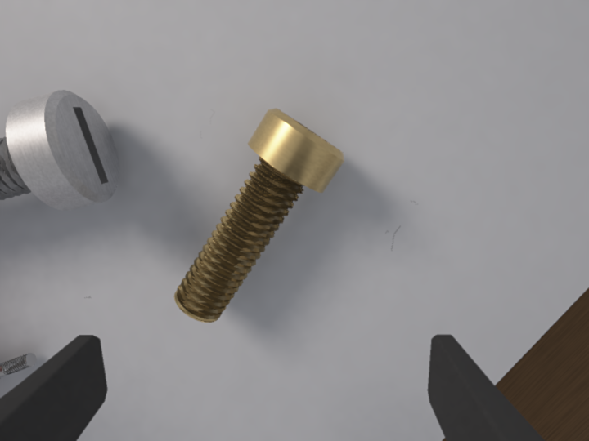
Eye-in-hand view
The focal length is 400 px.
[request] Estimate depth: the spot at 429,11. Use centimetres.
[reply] Around 13.9 cm.
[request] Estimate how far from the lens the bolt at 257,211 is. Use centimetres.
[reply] Close to 13.3 cm.
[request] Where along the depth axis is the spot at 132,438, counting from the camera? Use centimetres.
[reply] The depth is 18.6 cm.
